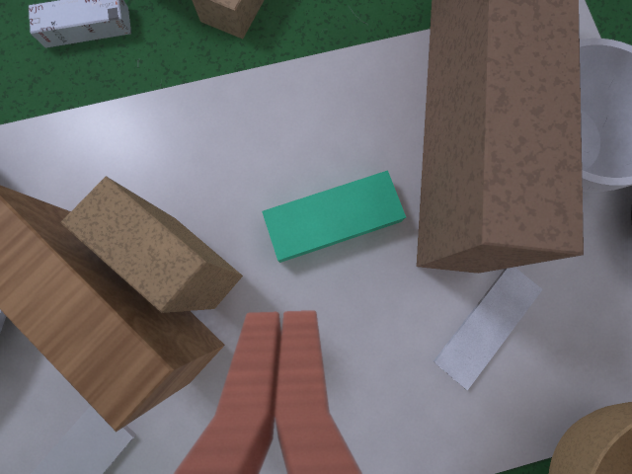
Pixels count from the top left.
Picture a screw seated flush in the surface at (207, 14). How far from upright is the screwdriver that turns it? About 90 deg.
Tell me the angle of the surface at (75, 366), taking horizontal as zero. About 0 deg.
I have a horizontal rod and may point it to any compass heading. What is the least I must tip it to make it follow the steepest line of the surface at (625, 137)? About 56 deg.
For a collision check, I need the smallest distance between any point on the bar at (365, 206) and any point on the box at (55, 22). About 6.1 inches.
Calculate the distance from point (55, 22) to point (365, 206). About 8.9 inches.
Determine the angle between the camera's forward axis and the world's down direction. About 10 deg.
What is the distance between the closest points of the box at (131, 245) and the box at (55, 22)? About 5.2 inches.
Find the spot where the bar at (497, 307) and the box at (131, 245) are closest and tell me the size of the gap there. About 4.7 inches.
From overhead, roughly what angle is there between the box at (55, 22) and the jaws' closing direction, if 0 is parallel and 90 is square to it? About 9 deg.
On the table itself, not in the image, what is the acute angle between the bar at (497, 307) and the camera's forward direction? About 38 deg.
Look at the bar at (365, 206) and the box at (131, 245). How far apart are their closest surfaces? About 0.9 inches.
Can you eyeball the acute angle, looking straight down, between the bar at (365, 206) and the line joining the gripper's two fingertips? About 17 deg.
